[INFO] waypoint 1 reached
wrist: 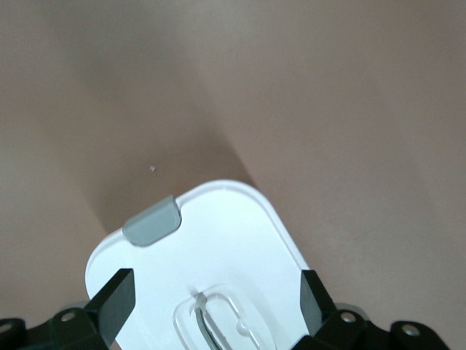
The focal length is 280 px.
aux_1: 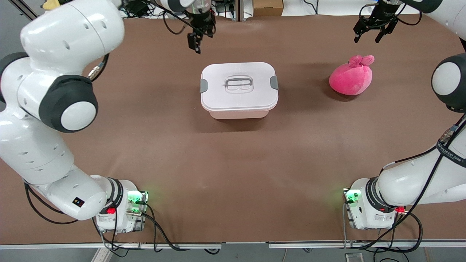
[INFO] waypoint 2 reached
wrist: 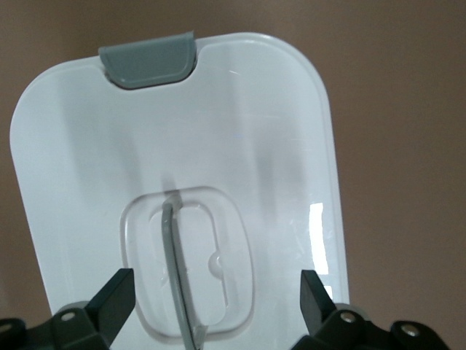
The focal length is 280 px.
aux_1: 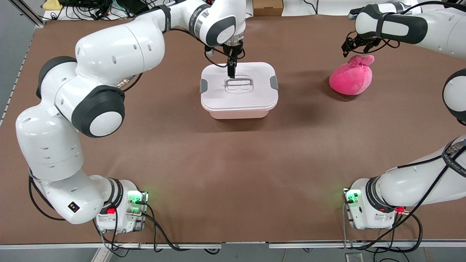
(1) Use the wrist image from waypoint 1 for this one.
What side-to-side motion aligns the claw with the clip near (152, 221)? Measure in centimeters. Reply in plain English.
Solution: Estimate: 7.7 cm to the left.
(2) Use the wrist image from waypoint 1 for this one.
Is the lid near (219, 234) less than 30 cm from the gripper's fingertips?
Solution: Yes.
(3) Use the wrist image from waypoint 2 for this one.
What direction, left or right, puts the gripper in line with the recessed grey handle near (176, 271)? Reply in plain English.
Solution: Left, no doubt.
